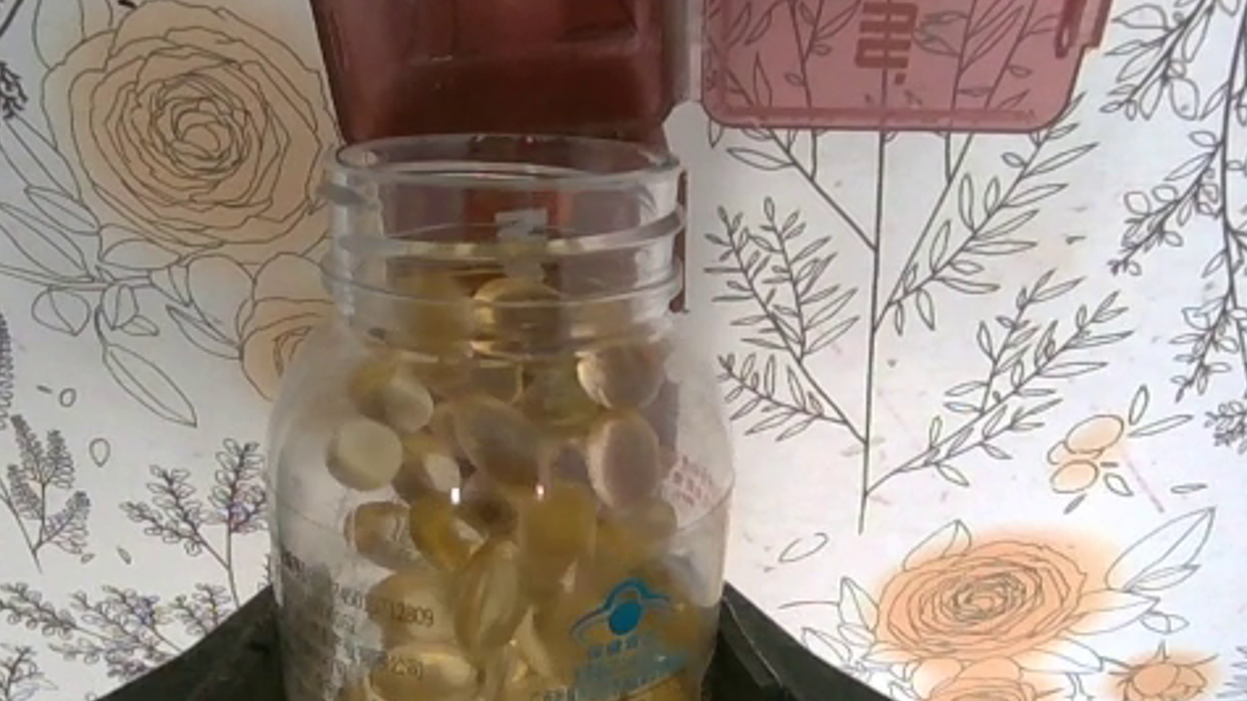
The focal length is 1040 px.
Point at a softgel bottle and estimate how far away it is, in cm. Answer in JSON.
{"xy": [502, 479], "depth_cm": 9.6}
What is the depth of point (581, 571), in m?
0.10
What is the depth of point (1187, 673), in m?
0.23
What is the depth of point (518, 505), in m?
0.10
